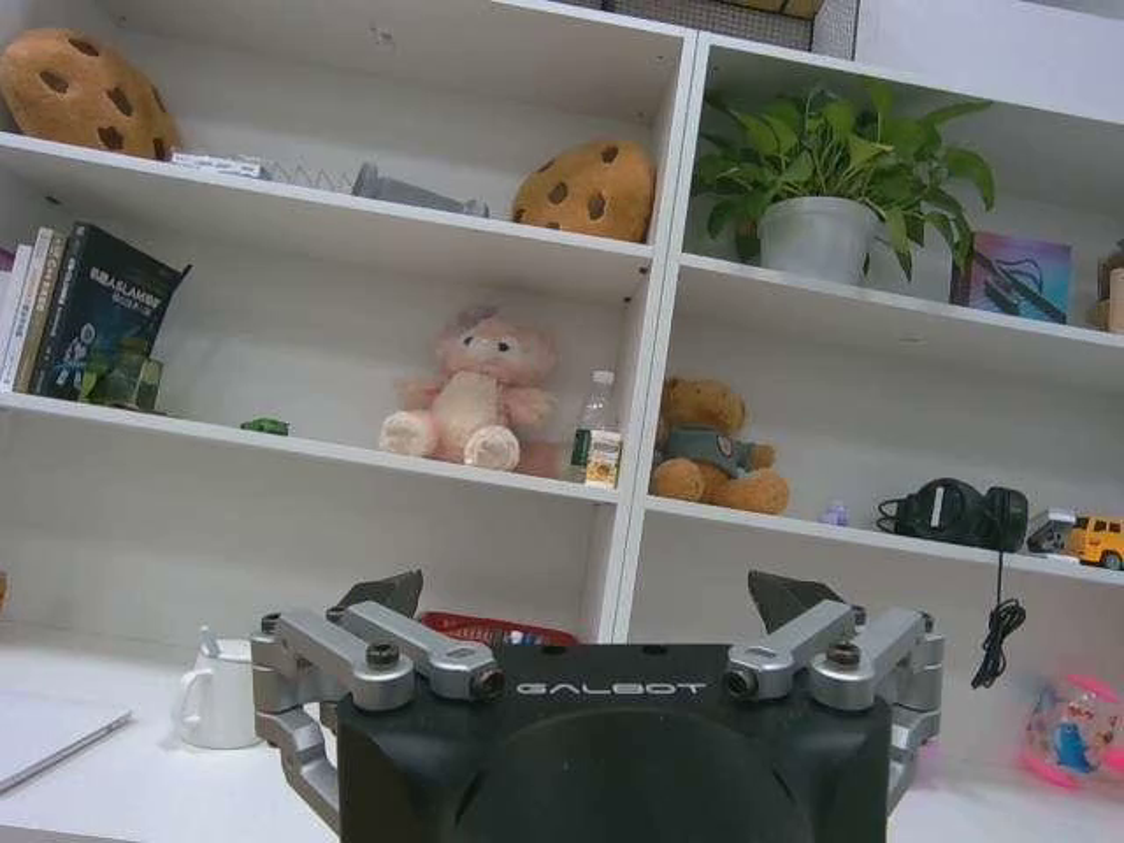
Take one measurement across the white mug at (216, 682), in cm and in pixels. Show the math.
Actual size ~ 11.4 cm
Edge pixels: (216, 638), (216, 749)
Size in the image = 749 - 638 = 111 px
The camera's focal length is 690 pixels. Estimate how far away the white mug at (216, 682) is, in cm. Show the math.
Depth = focal length * actual size / size in the image = 690 * 11.4 / 111 = 70.9 cm
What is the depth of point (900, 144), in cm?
99.4
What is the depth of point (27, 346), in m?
0.947
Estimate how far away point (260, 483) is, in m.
1.127
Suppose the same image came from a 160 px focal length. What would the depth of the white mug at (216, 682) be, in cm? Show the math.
Depth = focal length * actual size / size in the image = 160 * 11.4 / 111 = 16.4 cm
